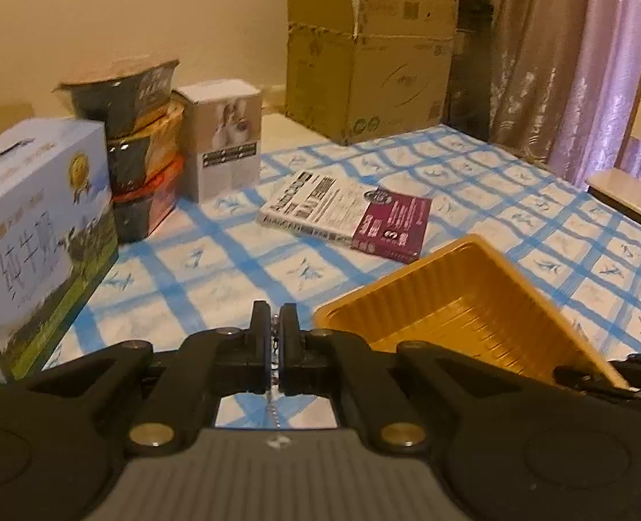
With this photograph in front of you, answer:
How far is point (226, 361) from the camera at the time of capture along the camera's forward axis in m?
0.095

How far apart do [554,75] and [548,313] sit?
1.684 metres

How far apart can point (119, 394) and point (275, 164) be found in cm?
83.3

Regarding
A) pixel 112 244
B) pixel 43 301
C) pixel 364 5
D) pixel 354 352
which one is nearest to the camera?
pixel 354 352

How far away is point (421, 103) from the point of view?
43.05 inches

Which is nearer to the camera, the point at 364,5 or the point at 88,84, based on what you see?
the point at 88,84

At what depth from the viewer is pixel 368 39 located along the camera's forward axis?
868 millimetres

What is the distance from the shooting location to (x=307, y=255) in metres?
0.616

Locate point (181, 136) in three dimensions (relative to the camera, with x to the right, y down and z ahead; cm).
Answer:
(-22.7, -20.3, 65.7)

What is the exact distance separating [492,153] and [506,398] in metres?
1.127

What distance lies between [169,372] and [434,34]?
114.3 centimetres

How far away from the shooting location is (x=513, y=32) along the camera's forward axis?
1.638 meters

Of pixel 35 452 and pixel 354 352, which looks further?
pixel 354 352

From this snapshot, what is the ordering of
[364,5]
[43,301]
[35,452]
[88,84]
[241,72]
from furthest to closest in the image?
1. [241,72]
2. [364,5]
3. [88,84]
4. [43,301]
5. [35,452]

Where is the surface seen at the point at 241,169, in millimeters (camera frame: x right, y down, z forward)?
(-139, -158, 731)

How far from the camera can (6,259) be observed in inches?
12.10

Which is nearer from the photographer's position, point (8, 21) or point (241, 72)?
point (8, 21)

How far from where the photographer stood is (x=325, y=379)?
99mm

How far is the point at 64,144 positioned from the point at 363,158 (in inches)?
25.61

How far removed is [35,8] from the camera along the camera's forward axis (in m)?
0.760

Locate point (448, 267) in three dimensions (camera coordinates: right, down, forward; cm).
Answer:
(14.3, 1.0, 46.6)

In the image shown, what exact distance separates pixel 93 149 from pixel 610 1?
1.865 metres

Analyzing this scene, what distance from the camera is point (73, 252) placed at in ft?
1.406
